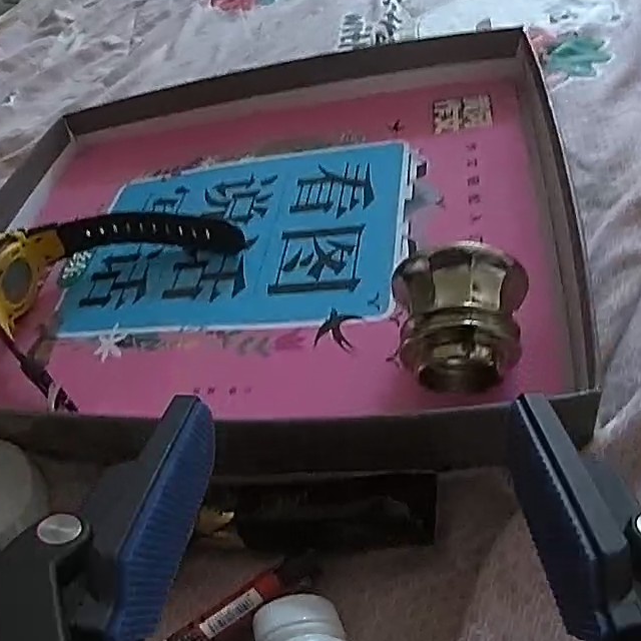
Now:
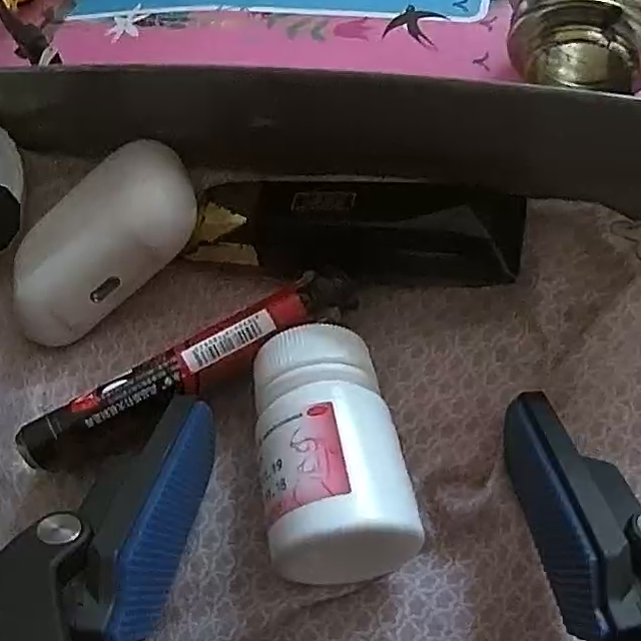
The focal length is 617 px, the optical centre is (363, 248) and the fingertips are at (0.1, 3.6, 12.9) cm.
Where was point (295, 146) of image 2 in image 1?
[256, 461]
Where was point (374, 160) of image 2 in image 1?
[318, 463]
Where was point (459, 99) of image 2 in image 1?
[367, 426]
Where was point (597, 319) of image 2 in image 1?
[495, 546]
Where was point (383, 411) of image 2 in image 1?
out of view
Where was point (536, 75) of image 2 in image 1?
[425, 381]
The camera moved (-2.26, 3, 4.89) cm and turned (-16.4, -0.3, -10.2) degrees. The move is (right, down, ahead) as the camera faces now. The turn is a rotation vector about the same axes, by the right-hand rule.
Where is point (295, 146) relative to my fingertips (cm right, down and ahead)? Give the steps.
In image 1: (256, 461)
Lens distortion: too large to triangulate
Depth by eye: about 14.4 cm
Right of the camera = (x - centre x) * depth / focal length = (295 - 363) * 14.4 / 617 = -1.6 cm
Down from the camera = (y - centre y) * depth / focal length = (146 - 248) * 14.4 / 617 = -2.4 cm
From the fingertips = (right, down, depth) - fingertips = (-1.6, -2.4, 14.4) - (0.1, 3.6, 12.9) = (-1.7, -6.0, 1.5) cm
Between the fingers? no
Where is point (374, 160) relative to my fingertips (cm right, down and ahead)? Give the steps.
In image 1: (318, 463)
Lens distortion: too large to triangulate
Depth by eye: about 14.2 cm
Right of the camera = (x - centre x) * depth / focal length = (374 - 363) * 14.2 / 617 = 0.3 cm
Down from the camera = (y - centre y) * depth / focal length = (160 - 248) * 14.2 / 617 = -2.0 cm
From the fingertips = (right, down, depth) - fingertips = (0.3, -2.0, 14.2) - (0.1, 3.6, 12.9) = (0.2, -5.6, 1.3) cm
Between the fingers? no
